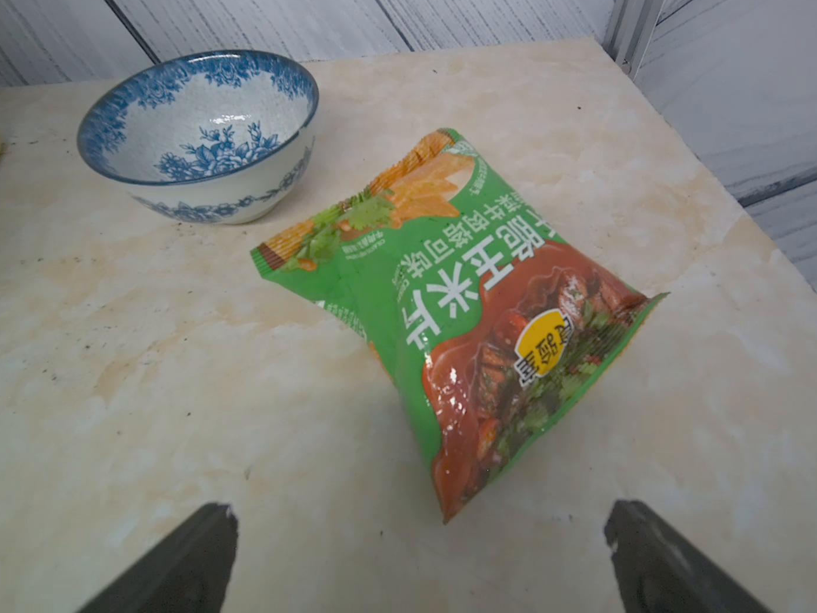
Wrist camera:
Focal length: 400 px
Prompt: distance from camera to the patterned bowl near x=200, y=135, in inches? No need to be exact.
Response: 10 in

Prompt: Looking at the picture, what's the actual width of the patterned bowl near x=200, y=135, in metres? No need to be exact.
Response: 0.11 m

